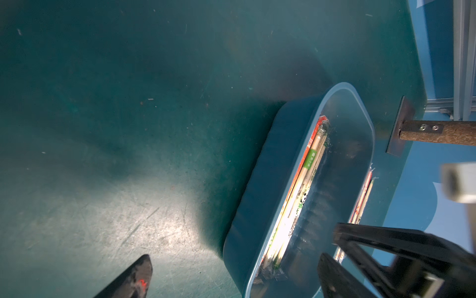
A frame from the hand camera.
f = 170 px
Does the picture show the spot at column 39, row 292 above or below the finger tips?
Below
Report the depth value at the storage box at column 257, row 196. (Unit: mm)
Approx. 170 mm
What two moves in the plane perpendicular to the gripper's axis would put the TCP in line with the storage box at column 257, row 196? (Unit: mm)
23 mm to the right, 25 mm down
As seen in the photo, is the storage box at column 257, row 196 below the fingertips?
No
